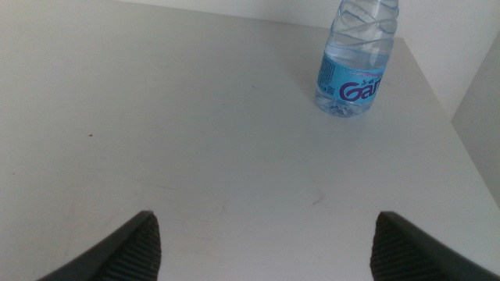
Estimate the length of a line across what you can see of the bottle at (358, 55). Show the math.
True size: about 6.3 cm
Edges: (326, 47), (386, 63)
Apparent size = sqrt((386 - 326)^2 + (63 - 47)^2) = 62 px
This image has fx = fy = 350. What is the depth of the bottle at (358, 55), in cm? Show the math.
Distance from the camera = focal length * true size / apparent size = 350 * 6.3 / 62 = 35.6 cm
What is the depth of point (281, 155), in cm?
34.0
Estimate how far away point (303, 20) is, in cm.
59.5
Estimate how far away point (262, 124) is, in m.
0.374
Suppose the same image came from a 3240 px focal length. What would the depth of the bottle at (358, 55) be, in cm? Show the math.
Distance from the camera = focal length * true size / apparent size = 3240 * 6.3 / 62 = 329.2 cm
